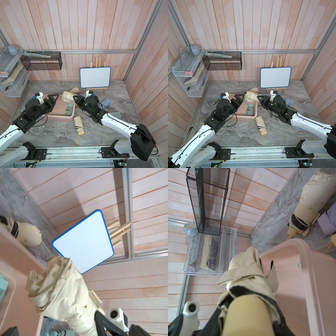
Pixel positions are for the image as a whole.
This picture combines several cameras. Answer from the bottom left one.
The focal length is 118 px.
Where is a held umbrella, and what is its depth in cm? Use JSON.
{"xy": [63, 294], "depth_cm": 15.6}
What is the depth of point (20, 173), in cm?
44.0
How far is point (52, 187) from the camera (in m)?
0.48
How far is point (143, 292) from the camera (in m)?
0.72
